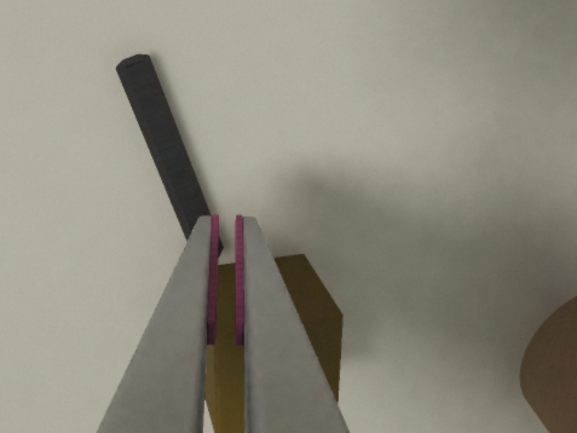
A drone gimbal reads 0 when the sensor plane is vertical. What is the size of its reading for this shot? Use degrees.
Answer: ~58°.
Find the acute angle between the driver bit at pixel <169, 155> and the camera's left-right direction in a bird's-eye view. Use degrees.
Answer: ~74°.
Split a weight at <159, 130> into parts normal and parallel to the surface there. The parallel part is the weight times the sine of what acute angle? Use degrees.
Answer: ~0°.
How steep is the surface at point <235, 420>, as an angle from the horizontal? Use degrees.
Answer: ~0°.
